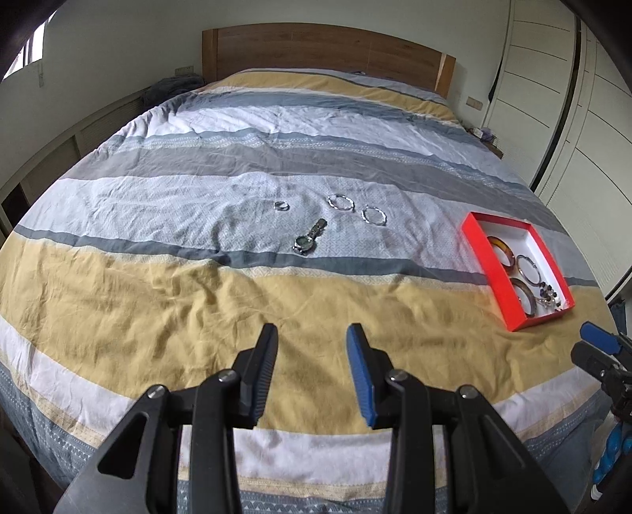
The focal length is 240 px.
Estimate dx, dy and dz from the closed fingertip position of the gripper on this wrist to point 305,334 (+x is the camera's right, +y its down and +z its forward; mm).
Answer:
(-6, 29, 91)

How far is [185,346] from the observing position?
0.200 metres

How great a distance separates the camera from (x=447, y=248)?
0.329 metres

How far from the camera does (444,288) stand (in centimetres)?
27.5

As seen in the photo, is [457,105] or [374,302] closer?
[374,302]

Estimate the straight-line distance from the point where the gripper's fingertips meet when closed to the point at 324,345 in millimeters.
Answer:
93

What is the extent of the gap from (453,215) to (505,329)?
22.9 centimetres

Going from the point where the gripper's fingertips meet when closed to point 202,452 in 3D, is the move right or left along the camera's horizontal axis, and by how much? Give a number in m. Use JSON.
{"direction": "left", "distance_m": 0.027}

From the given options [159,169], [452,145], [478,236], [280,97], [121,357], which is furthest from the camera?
[280,97]

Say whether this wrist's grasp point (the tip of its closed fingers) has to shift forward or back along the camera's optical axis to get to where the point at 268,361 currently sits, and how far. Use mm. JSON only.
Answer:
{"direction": "back", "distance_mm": 38}

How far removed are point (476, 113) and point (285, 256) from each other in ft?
7.483

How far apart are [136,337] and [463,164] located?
865 millimetres

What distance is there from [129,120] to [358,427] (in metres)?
1.985

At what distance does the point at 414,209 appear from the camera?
37.9cm

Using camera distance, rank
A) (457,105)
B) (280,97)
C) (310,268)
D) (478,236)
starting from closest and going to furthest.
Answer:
(310,268), (478,236), (280,97), (457,105)

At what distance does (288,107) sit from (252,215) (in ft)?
2.268

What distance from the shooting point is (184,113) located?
742 mm

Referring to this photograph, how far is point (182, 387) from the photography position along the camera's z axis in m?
0.175

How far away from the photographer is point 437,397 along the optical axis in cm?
6.8

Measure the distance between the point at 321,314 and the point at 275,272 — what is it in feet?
0.236

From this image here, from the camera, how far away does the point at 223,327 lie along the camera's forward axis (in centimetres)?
21.7

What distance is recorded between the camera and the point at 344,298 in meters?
0.249

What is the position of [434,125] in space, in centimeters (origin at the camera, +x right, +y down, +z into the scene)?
(60.2, -69.6, 94.0)

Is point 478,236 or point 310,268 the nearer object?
point 310,268

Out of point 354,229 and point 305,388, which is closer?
point 305,388

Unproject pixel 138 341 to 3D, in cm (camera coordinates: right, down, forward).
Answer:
(-17.8, 7.7, 19.2)

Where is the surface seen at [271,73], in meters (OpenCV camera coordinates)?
(-0.237, -1.112, 1.064)
